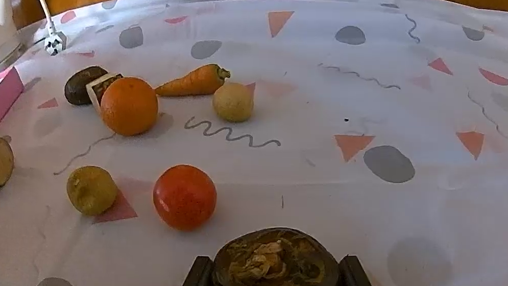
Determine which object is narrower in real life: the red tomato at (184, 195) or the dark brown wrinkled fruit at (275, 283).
the red tomato
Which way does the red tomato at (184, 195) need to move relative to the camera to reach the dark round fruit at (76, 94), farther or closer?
farther
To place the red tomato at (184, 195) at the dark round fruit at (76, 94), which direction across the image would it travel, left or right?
left
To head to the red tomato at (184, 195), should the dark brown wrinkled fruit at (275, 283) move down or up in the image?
up
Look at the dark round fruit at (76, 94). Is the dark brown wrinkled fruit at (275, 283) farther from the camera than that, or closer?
closer
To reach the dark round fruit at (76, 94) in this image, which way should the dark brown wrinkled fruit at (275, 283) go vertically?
up
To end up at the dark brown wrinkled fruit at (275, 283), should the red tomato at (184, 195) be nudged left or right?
right
